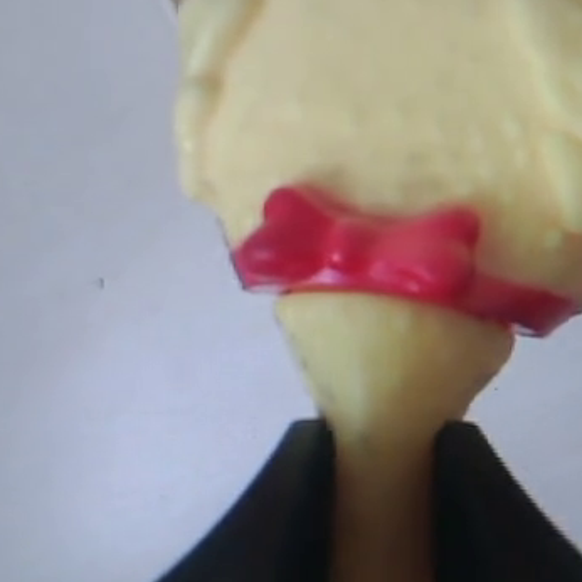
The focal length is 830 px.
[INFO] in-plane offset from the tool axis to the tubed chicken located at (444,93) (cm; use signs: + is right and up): +0.7, +5.5
